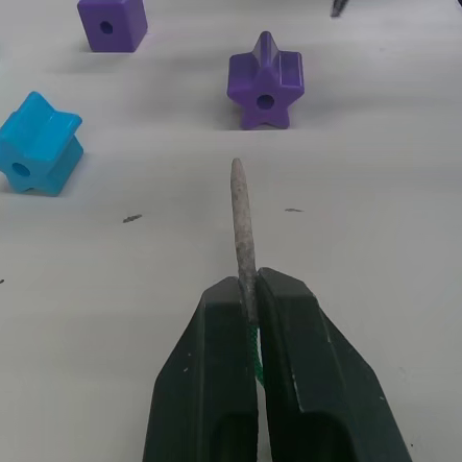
Suppose the camera were aimed squarely at the purple block seen at (265, 75). Which way, left or right, should it pan to center the blue block seen at (35, 148)?
left

Told to pick the object farther right in the photo, which should the robot choose: the blue block seen at (35, 148) or the purple block seen at (265, 75)?
the purple block

